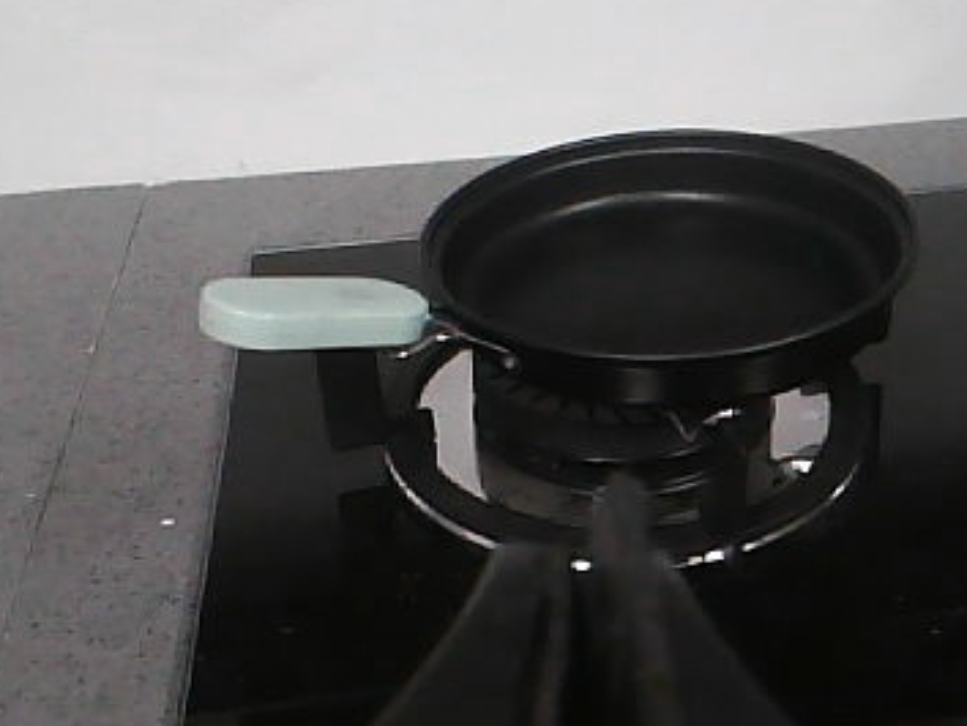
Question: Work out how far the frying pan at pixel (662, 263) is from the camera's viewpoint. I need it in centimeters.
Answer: 49.5 cm.

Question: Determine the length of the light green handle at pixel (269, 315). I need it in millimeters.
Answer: 63 mm.

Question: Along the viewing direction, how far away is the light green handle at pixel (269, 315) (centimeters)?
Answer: 35.6 cm.

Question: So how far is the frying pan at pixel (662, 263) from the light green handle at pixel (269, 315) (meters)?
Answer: 0.179 m.

